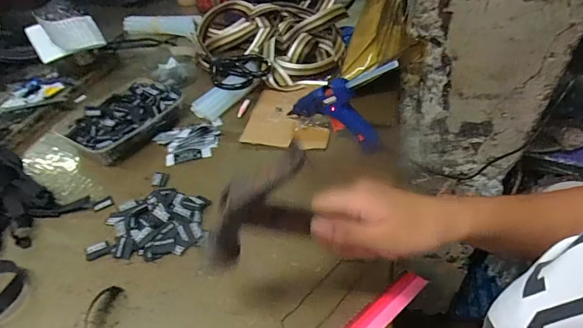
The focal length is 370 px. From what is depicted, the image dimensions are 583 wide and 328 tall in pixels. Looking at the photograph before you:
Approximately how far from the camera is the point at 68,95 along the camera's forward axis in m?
0.643

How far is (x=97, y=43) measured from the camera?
66.5 centimetres

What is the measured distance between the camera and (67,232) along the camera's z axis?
445 millimetres

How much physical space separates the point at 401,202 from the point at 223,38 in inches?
24.00

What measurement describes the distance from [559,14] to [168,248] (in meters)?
0.542

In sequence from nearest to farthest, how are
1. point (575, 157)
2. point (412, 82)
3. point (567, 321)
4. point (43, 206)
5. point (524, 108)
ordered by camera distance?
1. point (567, 321)
2. point (43, 206)
3. point (524, 108)
4. point (412, 82)
5. point (575, 157)

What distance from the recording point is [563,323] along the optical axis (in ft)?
0.636

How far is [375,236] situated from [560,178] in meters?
0.641

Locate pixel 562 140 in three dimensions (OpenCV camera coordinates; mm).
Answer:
(520, -45, 709)

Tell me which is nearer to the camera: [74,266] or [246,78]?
[74,266]

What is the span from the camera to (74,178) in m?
0.495

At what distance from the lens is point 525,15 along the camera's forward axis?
0.460 meters

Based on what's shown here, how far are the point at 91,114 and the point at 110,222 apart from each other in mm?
211

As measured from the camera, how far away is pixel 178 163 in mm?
524

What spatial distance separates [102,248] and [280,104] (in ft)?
1.101

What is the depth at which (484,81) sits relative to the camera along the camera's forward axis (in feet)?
1.738

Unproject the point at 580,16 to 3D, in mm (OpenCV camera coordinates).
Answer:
(350, -178, 446)

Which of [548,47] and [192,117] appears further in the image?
[192,117]

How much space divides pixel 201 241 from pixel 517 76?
1.562 feet

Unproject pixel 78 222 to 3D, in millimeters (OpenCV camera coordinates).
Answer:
(-262, 72, 455)

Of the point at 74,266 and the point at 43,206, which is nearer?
the point at 74,266

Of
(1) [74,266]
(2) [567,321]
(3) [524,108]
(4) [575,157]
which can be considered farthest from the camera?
(4) [575,157]

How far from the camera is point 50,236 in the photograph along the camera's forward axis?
442 millimetres
